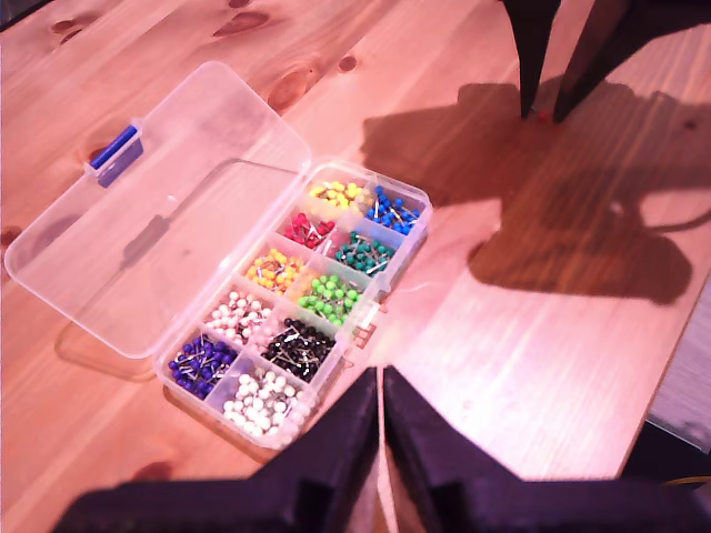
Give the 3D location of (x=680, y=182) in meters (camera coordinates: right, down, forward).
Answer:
(0.147, -0.042, 0.234)

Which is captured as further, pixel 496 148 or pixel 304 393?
pixel 496 148

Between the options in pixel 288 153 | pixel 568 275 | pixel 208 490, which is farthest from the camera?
pixel 288 153

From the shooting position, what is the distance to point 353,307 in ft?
0.666

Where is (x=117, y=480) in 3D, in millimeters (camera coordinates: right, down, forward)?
(-94, 79, 193)

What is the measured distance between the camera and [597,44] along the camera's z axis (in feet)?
0.731

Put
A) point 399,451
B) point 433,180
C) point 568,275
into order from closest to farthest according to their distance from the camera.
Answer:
point 399,451 < point 568,275 < point 433,180

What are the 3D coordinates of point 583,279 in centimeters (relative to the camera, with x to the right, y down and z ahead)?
(9.4, 0.3, 21.5)

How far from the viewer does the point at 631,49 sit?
214mm

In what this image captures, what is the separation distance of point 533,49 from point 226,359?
18.9cm

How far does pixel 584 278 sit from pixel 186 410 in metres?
0.175

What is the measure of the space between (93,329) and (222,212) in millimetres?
80

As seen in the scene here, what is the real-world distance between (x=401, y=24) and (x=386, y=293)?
194 millimetres

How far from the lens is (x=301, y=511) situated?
0.056 meters

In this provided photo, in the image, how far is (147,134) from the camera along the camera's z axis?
0.724ft

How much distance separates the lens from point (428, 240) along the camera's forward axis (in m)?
0.233

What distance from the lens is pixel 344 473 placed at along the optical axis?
3.21 inches

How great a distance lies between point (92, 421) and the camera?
20.6 centimetres

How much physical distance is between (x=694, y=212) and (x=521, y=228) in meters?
0.076

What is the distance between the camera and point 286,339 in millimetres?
207

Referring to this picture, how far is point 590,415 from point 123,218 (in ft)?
0.770

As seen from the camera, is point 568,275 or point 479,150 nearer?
point 568,275

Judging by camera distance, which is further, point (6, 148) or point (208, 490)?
point (6, 148)
